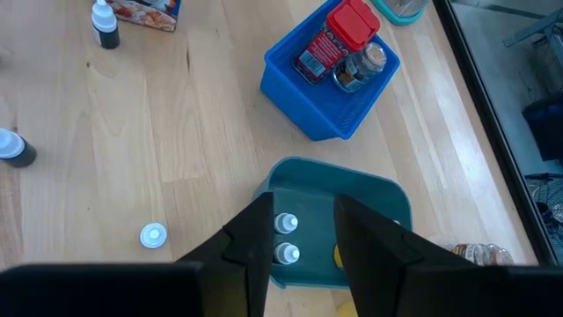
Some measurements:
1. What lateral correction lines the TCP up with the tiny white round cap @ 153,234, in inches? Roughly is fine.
In the left-right direction, the tiny white round cap @ 153,234 is displaced from the claw by 4in to the left.
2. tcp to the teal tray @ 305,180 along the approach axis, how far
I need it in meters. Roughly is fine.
The fingertips would draw even with the teal tray @ 305,180 after a forward move of 0.16m.
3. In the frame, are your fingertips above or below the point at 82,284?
In the frame, the fingertips are above the point at 82,284.
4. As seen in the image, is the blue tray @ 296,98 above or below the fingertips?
In the image, the blue tray @ 296,98 is above the fingertips.
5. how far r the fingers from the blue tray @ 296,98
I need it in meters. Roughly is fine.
The blue tray @ 296,98 lies roughly 0.19m from the fingertips.
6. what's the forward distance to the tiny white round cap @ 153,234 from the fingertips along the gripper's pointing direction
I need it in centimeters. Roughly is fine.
The gripper's remaining advance to be level with the tiny white round cap @ 153,234 is 7cm.
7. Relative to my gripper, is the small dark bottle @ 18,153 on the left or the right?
Relative to the gripper, the small dark bottle @ 18,153 is on the left.
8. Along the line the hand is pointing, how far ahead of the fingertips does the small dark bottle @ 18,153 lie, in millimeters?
The axial distance from the jaws to the small dark bottle @ 18,153 is 84mm.
